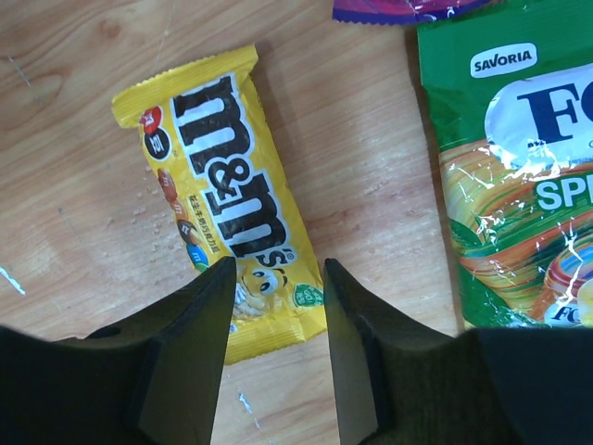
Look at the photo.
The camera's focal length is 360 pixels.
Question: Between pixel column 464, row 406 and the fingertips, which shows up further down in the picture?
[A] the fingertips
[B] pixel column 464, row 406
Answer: [B]

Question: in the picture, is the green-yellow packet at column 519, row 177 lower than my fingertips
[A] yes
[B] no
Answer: [B]

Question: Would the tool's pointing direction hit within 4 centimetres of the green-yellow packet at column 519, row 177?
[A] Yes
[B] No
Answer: [B]

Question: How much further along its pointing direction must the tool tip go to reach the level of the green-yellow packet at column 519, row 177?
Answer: 17 millimetres

